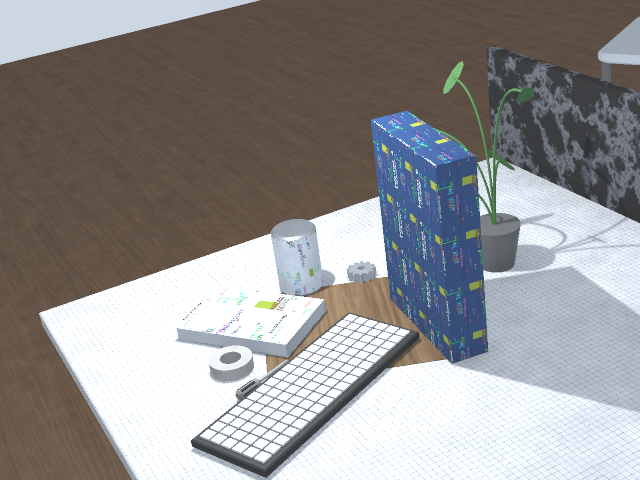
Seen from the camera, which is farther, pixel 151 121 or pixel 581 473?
pixel 151 121

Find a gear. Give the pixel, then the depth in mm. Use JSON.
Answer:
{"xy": [361, 272], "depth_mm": 1693}

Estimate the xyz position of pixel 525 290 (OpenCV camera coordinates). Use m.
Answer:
(0.324, 0.080, 1.609)

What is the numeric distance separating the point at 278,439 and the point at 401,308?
361 millimetres

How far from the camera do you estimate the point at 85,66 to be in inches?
211.36

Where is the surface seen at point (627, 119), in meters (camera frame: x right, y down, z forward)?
(0.514, -0.201, 1.706)

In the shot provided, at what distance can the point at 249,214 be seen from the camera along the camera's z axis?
135.97 inches

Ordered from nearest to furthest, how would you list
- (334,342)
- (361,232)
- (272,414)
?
(272,414) < (334,342) < (361,232)

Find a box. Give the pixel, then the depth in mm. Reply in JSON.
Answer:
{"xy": [432, 233], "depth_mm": 1388}

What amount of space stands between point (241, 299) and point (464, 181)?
47.5 cm

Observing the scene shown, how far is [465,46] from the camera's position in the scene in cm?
484.1

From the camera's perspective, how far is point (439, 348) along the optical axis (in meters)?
1.48

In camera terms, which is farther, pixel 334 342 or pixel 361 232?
pixel 361 232

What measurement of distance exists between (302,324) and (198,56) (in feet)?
12.83

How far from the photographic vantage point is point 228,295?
1.67m

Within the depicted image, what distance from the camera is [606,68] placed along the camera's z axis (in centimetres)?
307.5

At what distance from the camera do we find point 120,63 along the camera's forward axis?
5.33 metres

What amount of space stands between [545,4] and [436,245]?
424.5cm

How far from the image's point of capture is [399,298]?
5.220 ft
